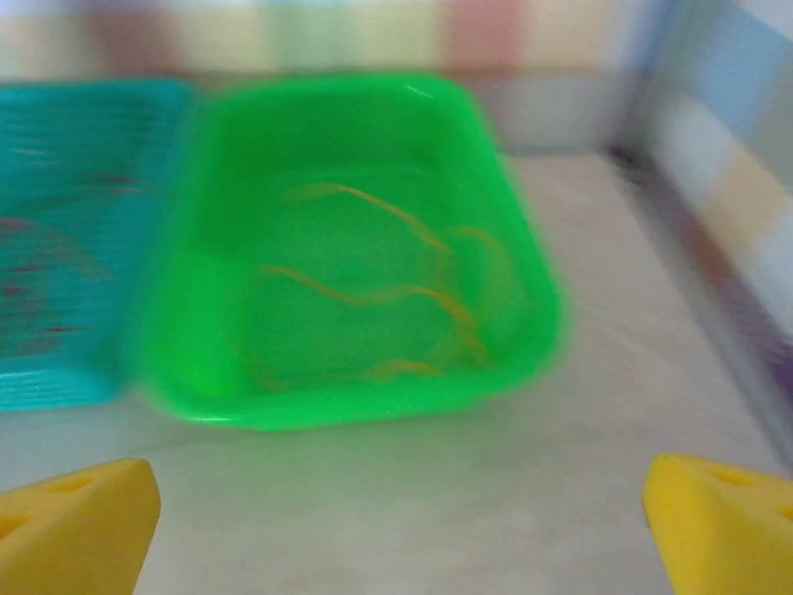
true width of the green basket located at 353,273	9.9 inches
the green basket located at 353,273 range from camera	17.5 inches
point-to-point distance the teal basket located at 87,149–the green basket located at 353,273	13.6 inches
